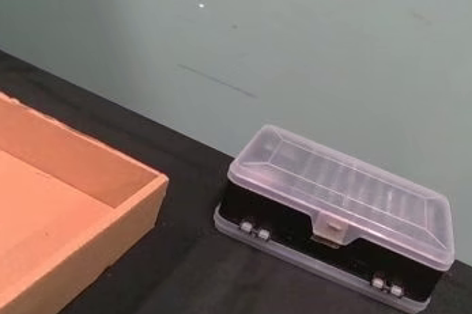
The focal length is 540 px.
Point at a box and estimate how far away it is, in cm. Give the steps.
Location: (372, 231)
Edges: (229, 171), (451, 264)
Size in the image = sqrt((451 - 229)^2 + (264 - 171)^2) = 241 px
True size: about 15.3 cm
Depth = focal length * true size / size in the image = 540 * 15.3 / 241 = 34.3 cm
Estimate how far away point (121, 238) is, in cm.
30.3
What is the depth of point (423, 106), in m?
0.658
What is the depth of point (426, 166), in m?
0.683
